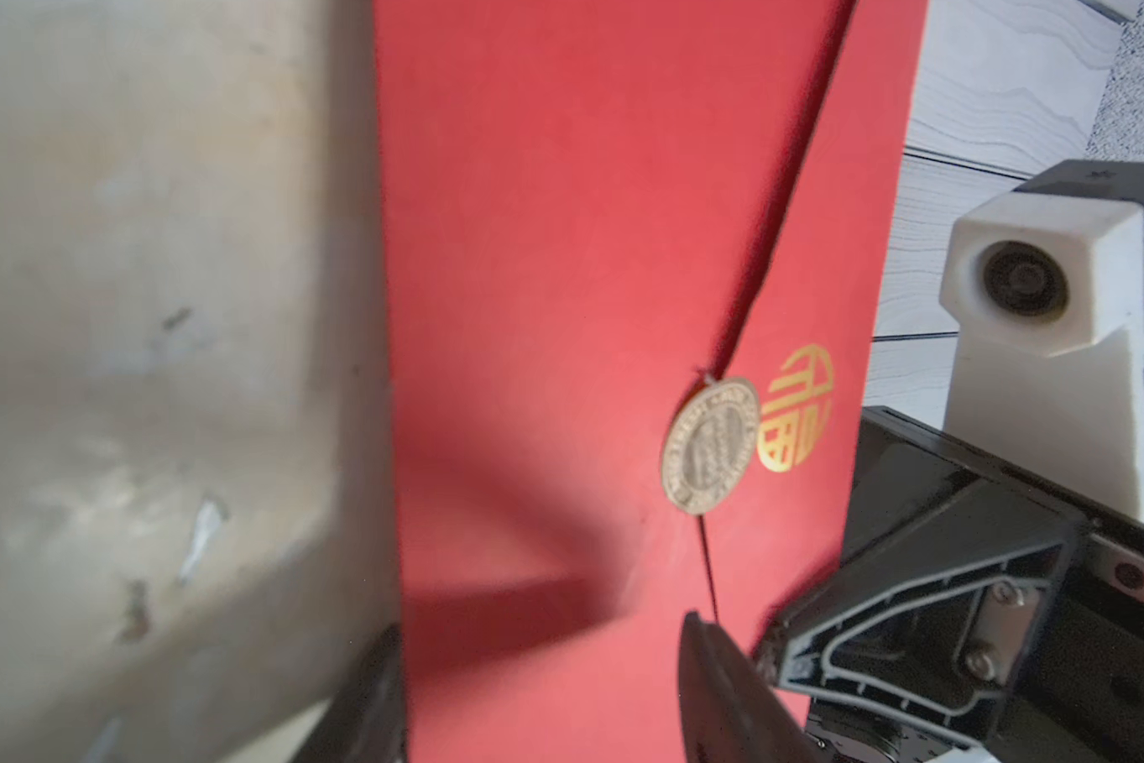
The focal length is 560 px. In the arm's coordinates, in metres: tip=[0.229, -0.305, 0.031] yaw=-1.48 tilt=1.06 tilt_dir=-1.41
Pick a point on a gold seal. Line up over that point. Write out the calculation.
Gold seal: pixel (713, 444)
Going straight down, the gripper lands at: (538, 640)
Error right in the image ~ 0.031 m
Error up in the image ~ 0.024 m
Image right, in the arm's axes = (cos(yaw), sin(yaw)) = (cos(-1.48), sin(-1.48)) = (0.091, -0.996)
Image up, in the arm's axes = (-sin(yaw), cos(yaw)) = (0.996, 0.091)
Move = error right * image right + error up * image up = 0.031 * (0.091, -0.996) + 0.024 * (0.996, 0.091) = (0.027, -0.029) m
Target = tip + move = (0.229, -0.305) + (0.027, -0.029) = (0.256, -0.334) m
Distance to move = sqrt(0.027**2 + (-0.029)**2) = 0.040 m
Lined up before moving (within 0.02 m)? 0.040 >= 0.02, so no
